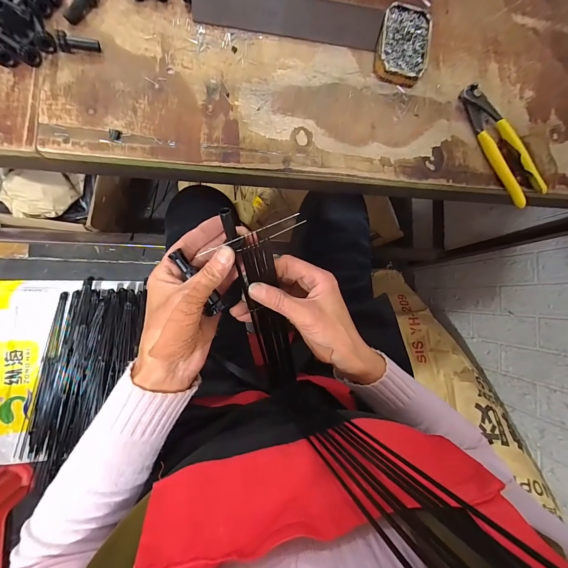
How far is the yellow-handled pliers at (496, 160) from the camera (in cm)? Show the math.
Edges: (460, 92), (526, 203)
Real size parallel to the image plane ≈ 16.6 cm
Size in the image = √((526 − 460)² + (203 − 92)²) = 129 px
Focal length ≈ 290 px
Distance from the camera = focal length × real size ÷ size in the image = 290 × 16.6 ÷ 129 = 37.3 cm
